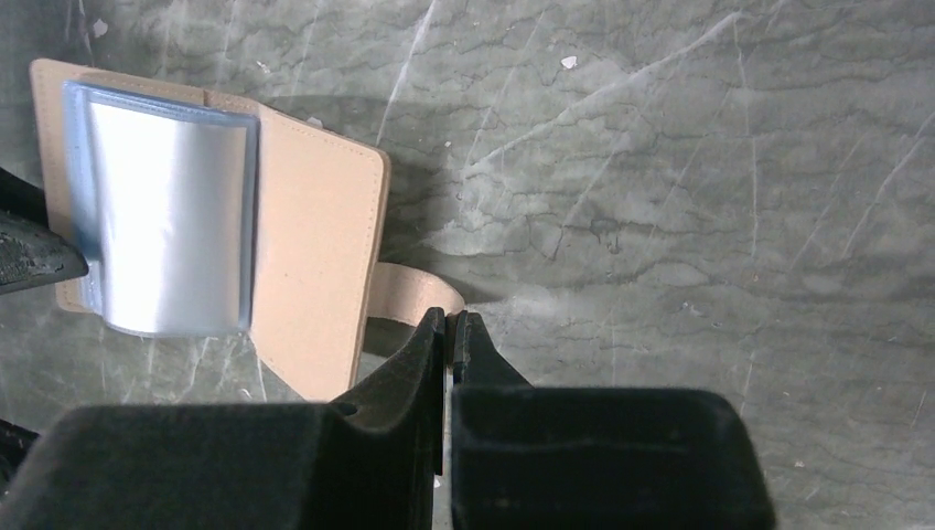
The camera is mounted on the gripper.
Query: How much distance separates the camera from the card holder near <160, 154> in cm?
Result: 17.1 centimeters
Query: Planning a pinch grasp on the card holder near <160, 154>: how wide is it in cm?
Result: 7.0 centimeters
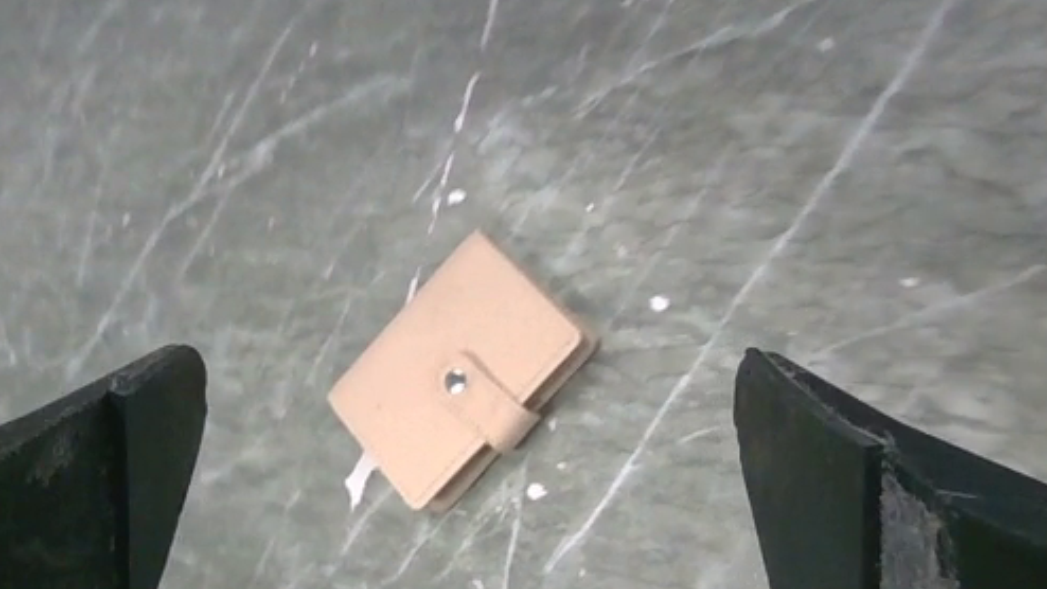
Query: How much distance separates the camera from the card holder in cm?
Result: 39.7 centimeters
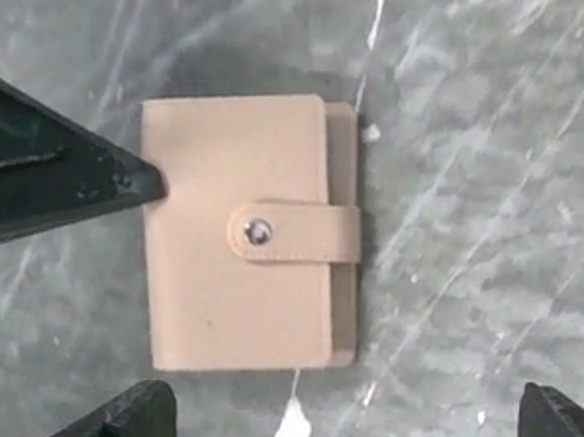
Query: How much distance separates the camera from the card holder in cm?
Result: 32.4 centimeters
